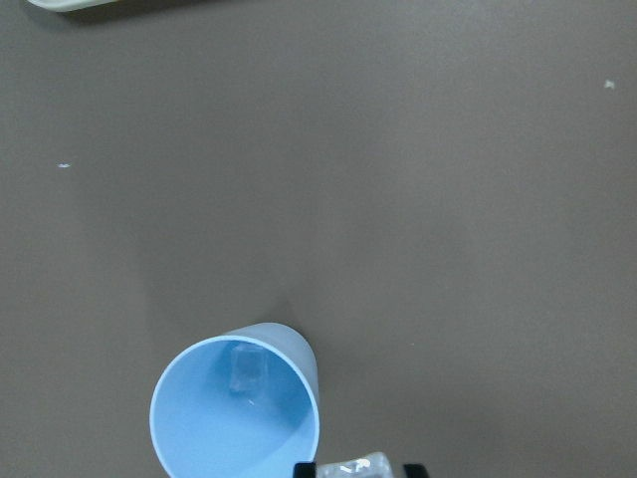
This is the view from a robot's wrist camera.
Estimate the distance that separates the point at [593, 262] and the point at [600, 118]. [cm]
~8.3 centimeters
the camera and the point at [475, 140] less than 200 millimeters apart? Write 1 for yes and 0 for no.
0
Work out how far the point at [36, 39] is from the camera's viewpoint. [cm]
Somewhere near 29.8 centimeters.
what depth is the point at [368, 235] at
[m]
The camera is 0.278 meters from the point at [368, 235].
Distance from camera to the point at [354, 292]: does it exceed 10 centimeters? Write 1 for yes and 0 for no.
1
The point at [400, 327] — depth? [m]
I'd say 0.276 meters.
